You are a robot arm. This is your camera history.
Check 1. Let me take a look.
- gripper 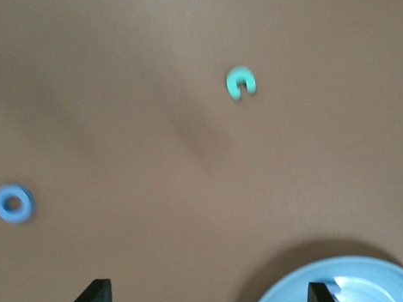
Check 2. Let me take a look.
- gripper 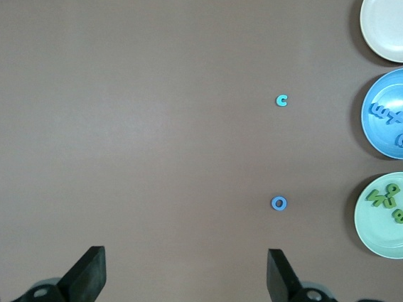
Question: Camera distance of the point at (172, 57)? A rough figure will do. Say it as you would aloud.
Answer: Sixty-three centimetres.

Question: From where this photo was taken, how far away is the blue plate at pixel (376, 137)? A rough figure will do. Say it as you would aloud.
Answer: Sixty-one centimetres.

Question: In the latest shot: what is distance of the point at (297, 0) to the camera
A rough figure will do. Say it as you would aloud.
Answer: Sixty-one centimetres.

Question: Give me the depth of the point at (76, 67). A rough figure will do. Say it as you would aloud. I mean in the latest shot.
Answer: Sixty-four centimetres.

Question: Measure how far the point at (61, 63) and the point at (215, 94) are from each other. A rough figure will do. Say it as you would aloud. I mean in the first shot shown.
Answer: Fourteen centimetres.

